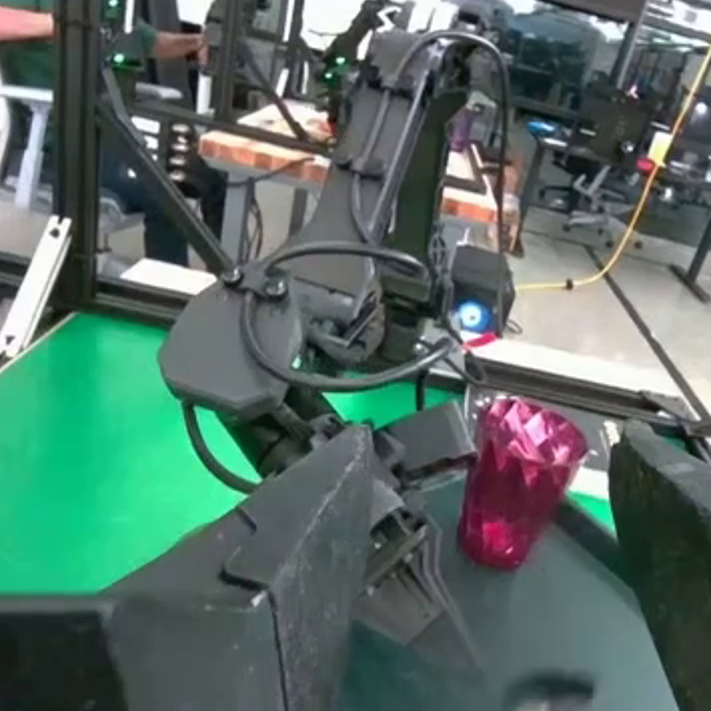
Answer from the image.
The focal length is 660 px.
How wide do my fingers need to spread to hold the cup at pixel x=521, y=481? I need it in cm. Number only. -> 7.1
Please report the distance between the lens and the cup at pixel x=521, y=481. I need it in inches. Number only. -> 18.3
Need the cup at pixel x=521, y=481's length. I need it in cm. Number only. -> 12.7
